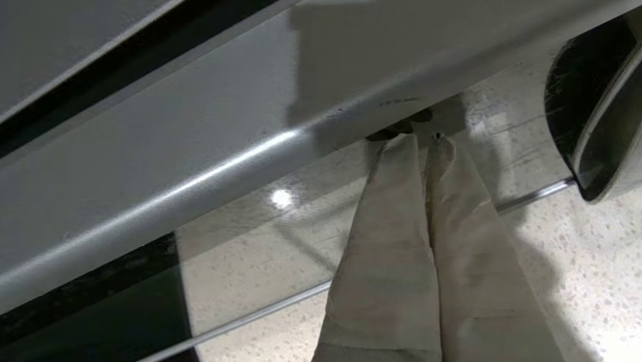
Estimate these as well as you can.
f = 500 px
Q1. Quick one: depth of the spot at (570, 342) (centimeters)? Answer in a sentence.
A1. The spot at (570, 342) lies at roughly 30.7 centimeters from the camera.

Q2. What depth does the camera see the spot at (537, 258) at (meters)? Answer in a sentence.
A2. From the viewpoint of this photo, the spot at (537, 258) is 0.324 meters away.

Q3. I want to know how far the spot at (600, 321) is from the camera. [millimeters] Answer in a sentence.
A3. The z-distance from the camera to the spot at (600, 321) is 300 millimeters.

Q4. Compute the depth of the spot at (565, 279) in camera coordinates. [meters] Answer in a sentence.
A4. Seen from the camera, the spot at (565, 279) lies at a depth of 0.313 meters.

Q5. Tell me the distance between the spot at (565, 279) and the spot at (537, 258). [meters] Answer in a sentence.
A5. The straight-line distance between the spot at (565, 279) and the spot at (537, 258) is 0.022 meters.

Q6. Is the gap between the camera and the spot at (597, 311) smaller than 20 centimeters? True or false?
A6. False

